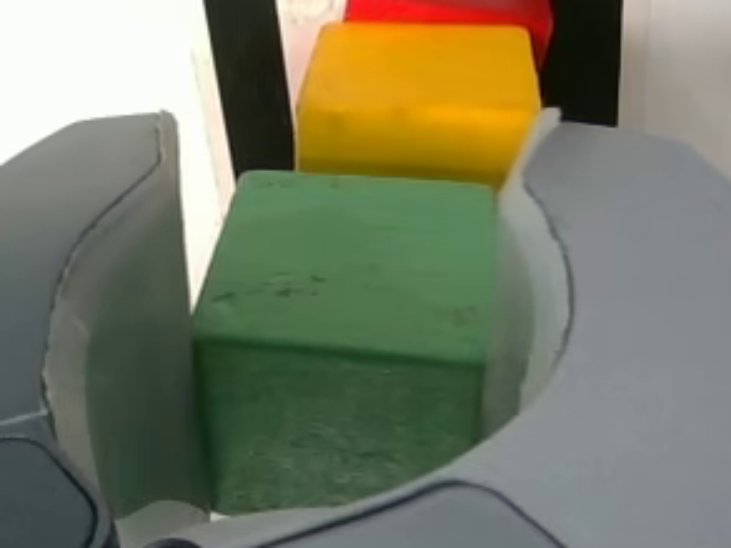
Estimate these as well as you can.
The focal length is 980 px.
How much distance separates the camera from the spot at (289, 118)? A rough figure will do.
=> 25 centimeters
How much distance separates the camera from the spot at (224, 53)? A rough figure will do.
=> 24 centimeters
How much distance separates the camera from the spot at (369, 126)? A rough figure will do.
=> 17 centimeters
